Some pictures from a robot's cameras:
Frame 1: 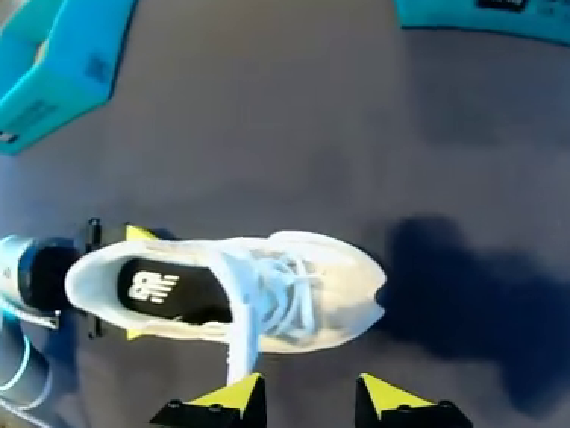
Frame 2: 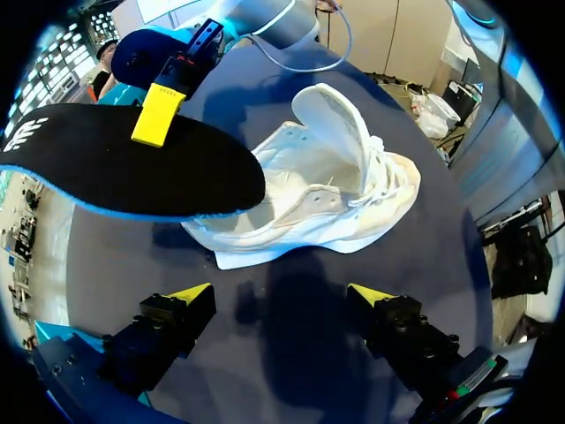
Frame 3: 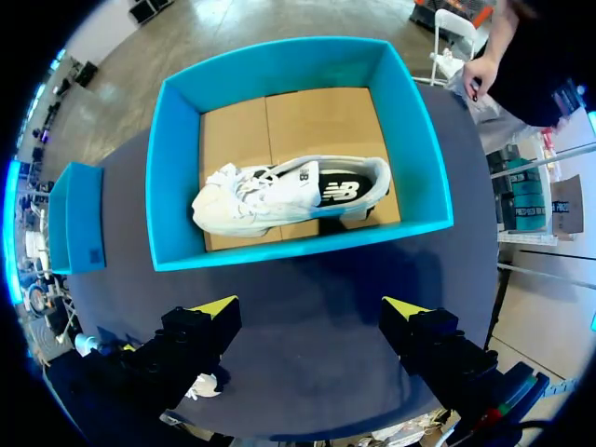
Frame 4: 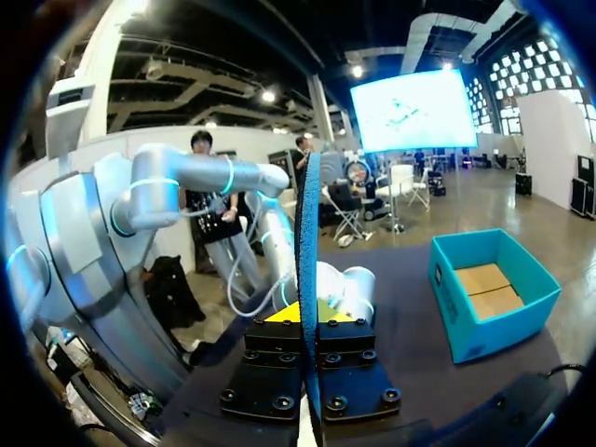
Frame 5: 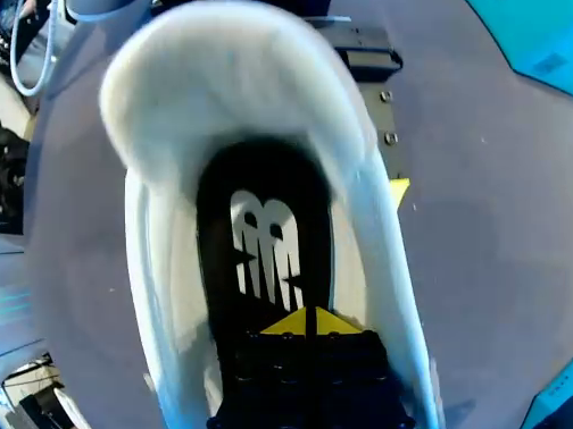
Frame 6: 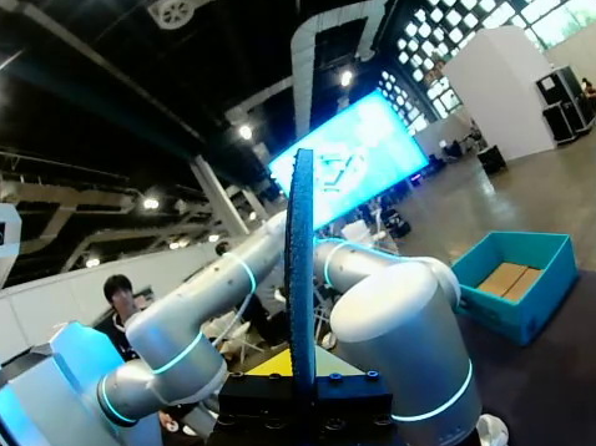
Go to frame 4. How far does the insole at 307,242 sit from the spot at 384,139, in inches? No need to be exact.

66 inches

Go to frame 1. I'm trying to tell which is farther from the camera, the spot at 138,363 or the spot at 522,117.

the spot at 138,363

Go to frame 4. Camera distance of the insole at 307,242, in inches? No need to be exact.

3 inches

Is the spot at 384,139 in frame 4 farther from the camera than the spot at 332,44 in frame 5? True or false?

true

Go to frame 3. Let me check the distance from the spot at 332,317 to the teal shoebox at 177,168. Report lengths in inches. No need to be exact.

14 inches

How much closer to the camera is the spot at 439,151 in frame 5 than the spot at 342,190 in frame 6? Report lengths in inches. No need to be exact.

68 inches

